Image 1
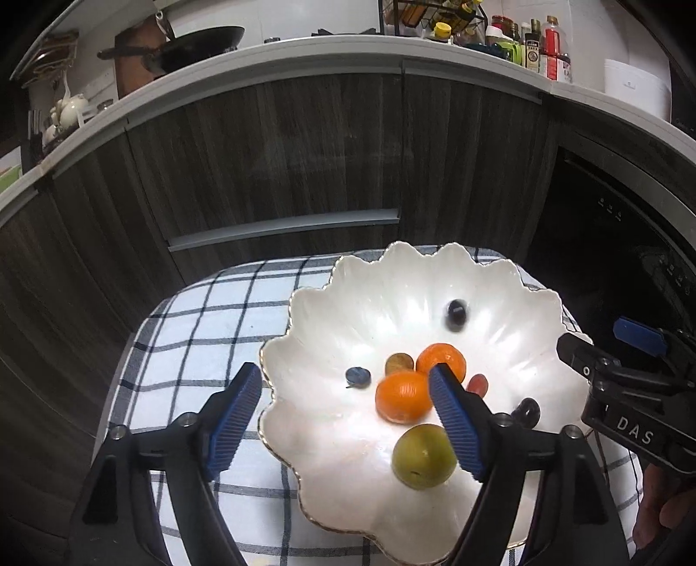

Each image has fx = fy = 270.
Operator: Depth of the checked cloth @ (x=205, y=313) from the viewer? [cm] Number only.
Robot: 31.0
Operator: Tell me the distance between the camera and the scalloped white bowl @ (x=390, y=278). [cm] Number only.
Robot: 27.7
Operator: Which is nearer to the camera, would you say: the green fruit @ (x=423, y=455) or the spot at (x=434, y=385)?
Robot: spot at (x=434, y=385)
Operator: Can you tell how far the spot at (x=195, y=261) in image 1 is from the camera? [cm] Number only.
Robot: 62.4
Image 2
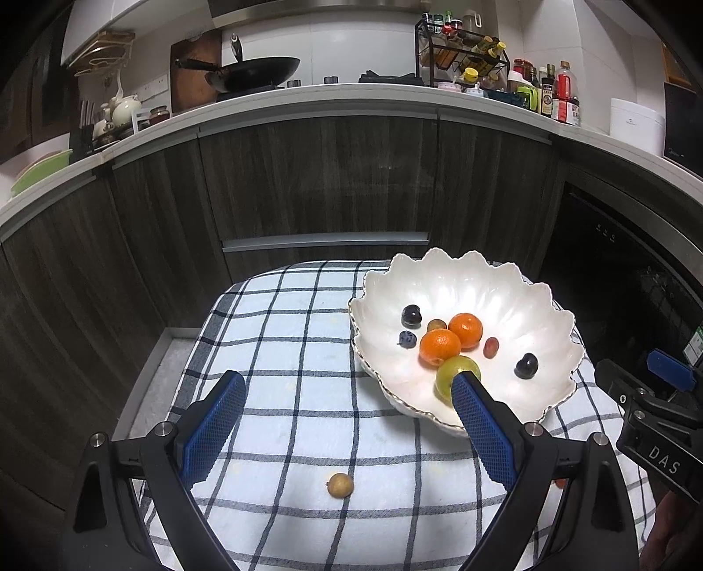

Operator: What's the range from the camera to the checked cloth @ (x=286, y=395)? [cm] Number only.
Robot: 27.9
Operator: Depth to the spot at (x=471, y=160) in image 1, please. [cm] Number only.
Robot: 49.8
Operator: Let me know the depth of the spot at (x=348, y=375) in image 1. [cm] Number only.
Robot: 23.0
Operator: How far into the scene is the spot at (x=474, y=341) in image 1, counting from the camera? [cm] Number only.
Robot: 25.5
